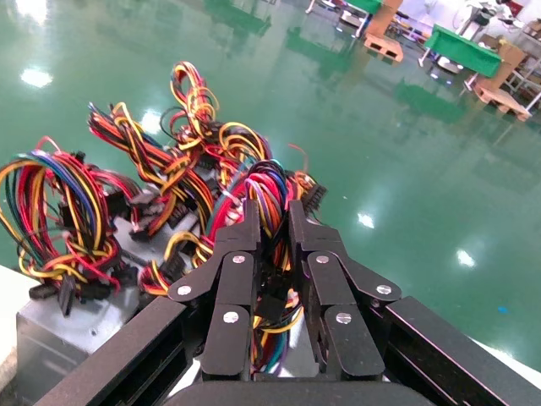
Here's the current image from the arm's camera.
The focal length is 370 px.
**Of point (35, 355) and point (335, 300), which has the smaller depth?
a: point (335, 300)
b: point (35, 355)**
a: point (335, 300)

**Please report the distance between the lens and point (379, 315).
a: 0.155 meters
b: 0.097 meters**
b: 0.097 meters

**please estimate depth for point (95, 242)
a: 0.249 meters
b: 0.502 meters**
a: 0.249 meters

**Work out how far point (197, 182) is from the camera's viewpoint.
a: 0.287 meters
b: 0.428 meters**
a: 0.287 meters

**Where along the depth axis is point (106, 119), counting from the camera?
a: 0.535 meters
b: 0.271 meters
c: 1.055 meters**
b: 0.271 meters

